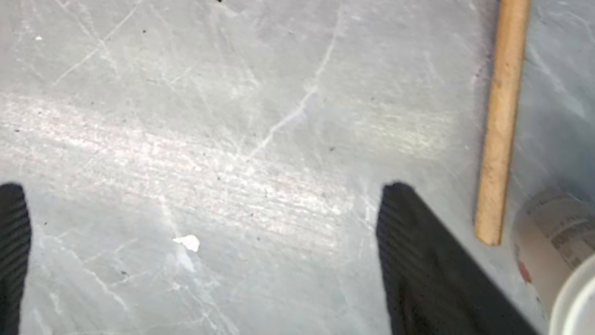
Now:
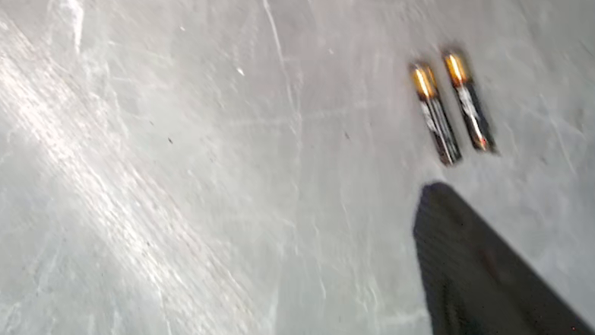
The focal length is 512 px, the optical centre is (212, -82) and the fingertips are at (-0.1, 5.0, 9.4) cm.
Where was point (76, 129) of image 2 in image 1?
out of view
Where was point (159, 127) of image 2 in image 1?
[4, 126]
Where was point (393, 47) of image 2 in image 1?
out of view
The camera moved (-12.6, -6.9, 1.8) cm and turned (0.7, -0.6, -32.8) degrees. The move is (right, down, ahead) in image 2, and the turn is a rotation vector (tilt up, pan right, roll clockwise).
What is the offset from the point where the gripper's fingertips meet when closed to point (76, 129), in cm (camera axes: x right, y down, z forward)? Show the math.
Match in image 1: out of view, so can't triangulate
Estimated depth ≈ 26.9 cm
Right of the camera ≈ -7.1 cm
Down from the camera ≈ 10.4 cm
Offset = (right, down, depth) - fingertips = (-7.1, 10.4, 26.9) - (-0.1, 5.0, 9.4) = (-7.0, 5.4, 17.5) cm
Between the fingers? no
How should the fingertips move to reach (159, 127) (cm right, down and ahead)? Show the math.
Match in image 1: (4, 126)
Lens distortion: small
Without the rotation = (4, 126) rotated by (-0.7, 0.6, 32.8) degrees = (-72, -13)
Parallax in x = -72 - 159 = -231 px
Pixels from centre = -72 - 212 = -284 px
Depth = (focal length * move right - pixels from centre * move ahead) / parallax = (512 * (-12.6) - (-284) * 1.8) / (-231) = (-6451.2 - (-511.2)) / (-231) = -5940 / (-231) = 25.7 cm
Right of the camera ≈ -2.6 cm
Down from the camera ≈ 9.8 cm
Offset = (right, down, depth) - fingertips = (-2.6, 9.8, 25.7) - (-0.1, 5.0, 9.4) = (-2.5, 4.8, 16.3) cm
Between the fingers? no
